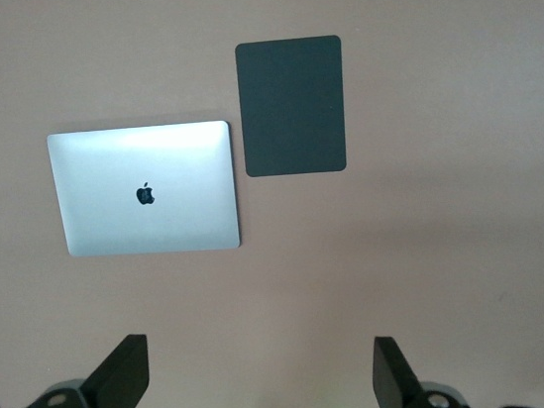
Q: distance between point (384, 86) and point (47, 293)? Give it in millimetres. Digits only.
690
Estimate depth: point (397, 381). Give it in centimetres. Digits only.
11.6
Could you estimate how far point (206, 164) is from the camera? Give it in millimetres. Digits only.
629
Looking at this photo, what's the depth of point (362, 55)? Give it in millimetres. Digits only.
591
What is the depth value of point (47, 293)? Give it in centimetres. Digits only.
70.5
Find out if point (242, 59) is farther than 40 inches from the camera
Nope.
